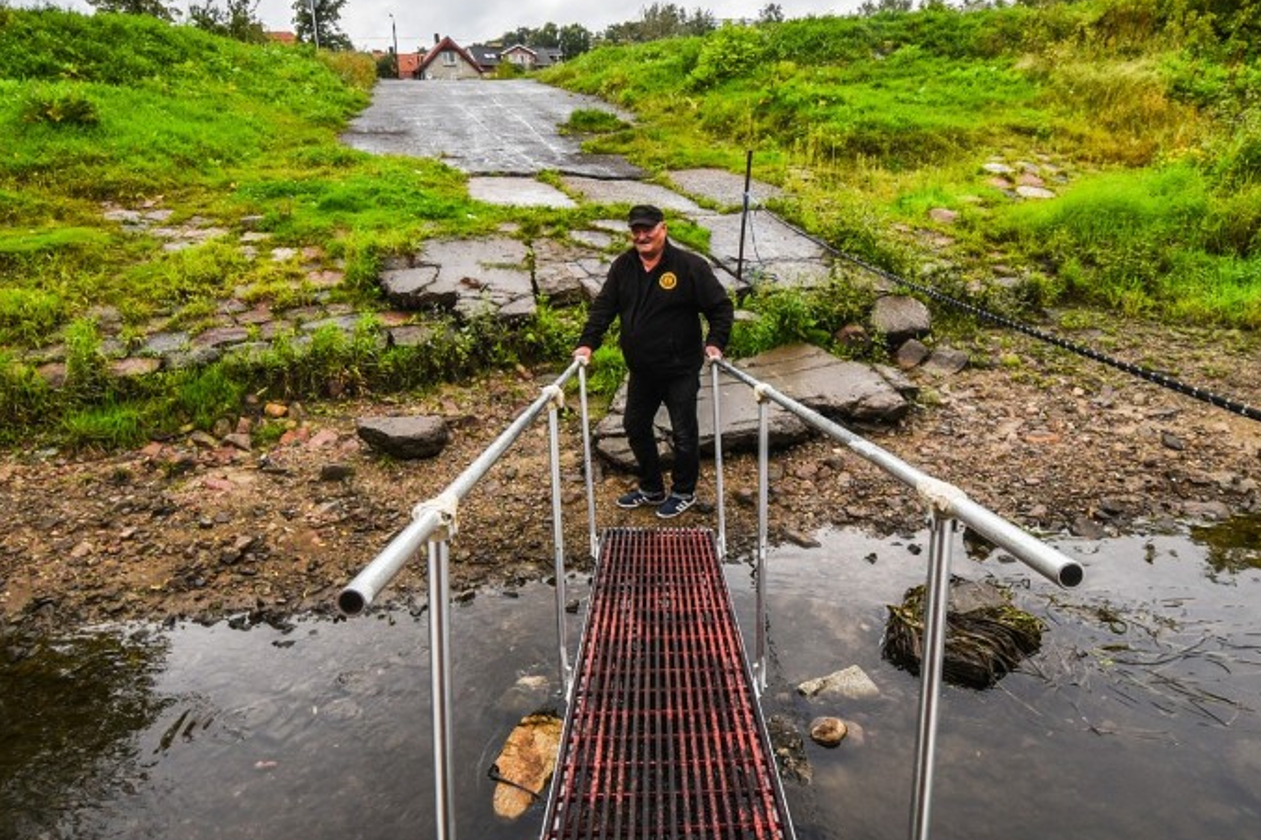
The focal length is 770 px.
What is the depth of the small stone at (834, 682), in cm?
352.8
